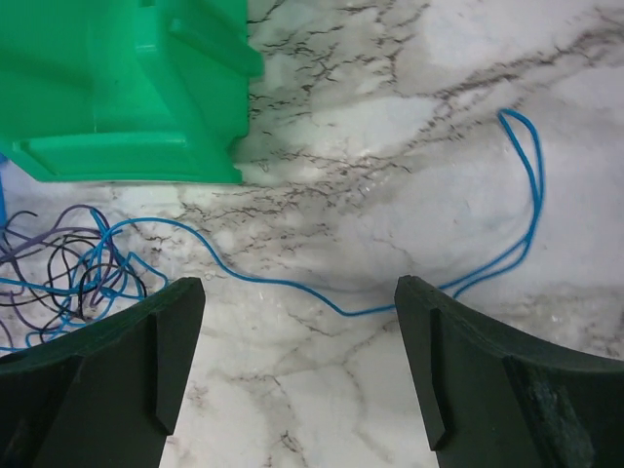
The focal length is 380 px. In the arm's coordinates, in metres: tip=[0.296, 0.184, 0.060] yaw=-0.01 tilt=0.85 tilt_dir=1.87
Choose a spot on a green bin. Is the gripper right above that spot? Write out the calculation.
Green bin: at (122, 90)
Where the gripper would land: (331, 269)
Offset right in the image ≈ -0.119 m
Offset up in the image ≈ 0.098 m
Image right, in the arm's axes = (cos(yaw), sin(yaw)) = (cos(-0.01), sin(-0.01)) = (1.000, -0.010)
Image up, in the arm's axes = (-sin(yaw), cos(yaw)) = (0.010, 1.000)
Move = offset right * image right + offset up * image up = -0.119 * (1.000, -0.010) + 0.098 * (0.010, 1.000) = (-0.118, 0.099) m
New position = tip + move = (0.296, 0.184) + (-0.118, 0.099) = (0.178, 0.283) m
Distance to move = sqrt((-0.118)^2 + 0.099^2) = 0.154 m
Lined up (within 0.02 m)? 0.154 >= 0.02, so no
